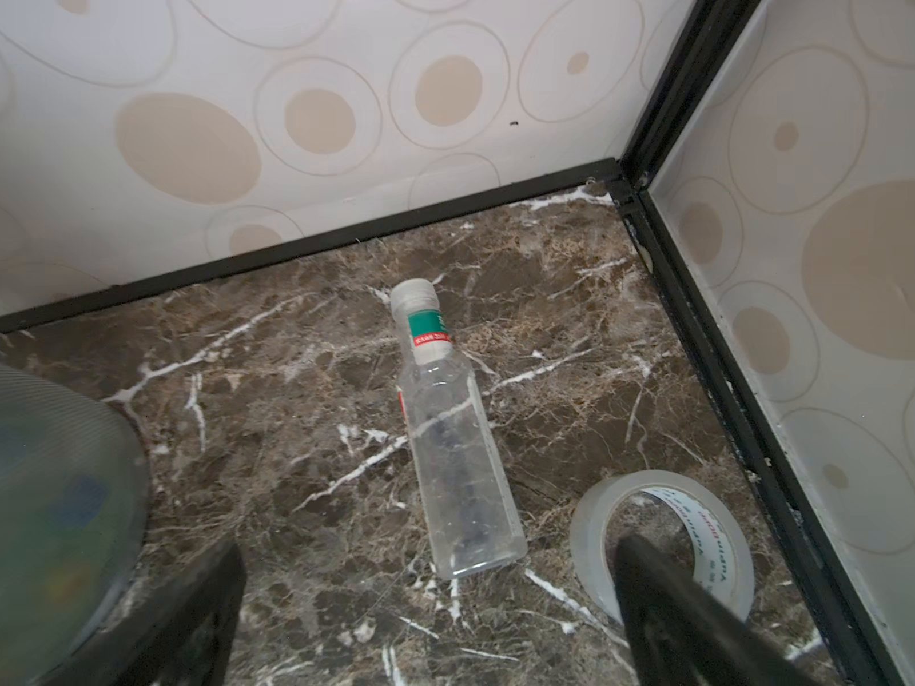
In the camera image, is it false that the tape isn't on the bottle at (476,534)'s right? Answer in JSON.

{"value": "yes"}

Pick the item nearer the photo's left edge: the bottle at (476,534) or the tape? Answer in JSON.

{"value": "the bottle"}

